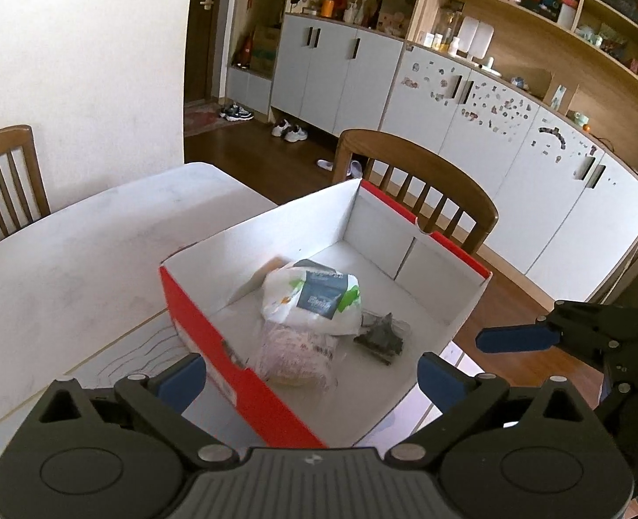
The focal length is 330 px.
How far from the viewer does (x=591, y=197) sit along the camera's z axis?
1240mm

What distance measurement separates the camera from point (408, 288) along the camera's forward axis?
44.2cm

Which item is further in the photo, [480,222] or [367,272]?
[480,222]

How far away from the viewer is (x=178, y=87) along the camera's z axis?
105.6 centimetres

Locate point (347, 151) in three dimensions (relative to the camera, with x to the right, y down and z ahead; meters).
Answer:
(0.076, -0.282, 0.832)

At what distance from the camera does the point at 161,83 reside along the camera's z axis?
3.237 ft

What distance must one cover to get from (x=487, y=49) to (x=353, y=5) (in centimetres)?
101.7

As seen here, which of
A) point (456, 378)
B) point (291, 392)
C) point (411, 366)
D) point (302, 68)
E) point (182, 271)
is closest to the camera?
point (456, 378)

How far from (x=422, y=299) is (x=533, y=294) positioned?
172.0 centimetres

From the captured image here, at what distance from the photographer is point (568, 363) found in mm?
1396

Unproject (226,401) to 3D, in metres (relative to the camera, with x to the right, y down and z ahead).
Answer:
(-0.090, 0.138, 0.290)

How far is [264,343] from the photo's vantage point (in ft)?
0.991

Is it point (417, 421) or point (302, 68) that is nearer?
point (417, 421)

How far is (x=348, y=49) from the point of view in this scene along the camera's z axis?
1.797 m

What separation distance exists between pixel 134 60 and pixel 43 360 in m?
1.041

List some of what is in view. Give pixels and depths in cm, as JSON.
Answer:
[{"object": "dark wrapper", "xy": [382, 336], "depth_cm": 35.8}, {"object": "white packet", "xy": [315, 299], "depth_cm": 35.3}, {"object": "red box", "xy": [210, 331], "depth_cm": 23.0}, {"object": "pink packet", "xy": [297, 353], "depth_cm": 29.1}]

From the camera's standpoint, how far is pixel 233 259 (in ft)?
1.086

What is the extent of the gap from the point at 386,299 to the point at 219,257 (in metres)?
0.226
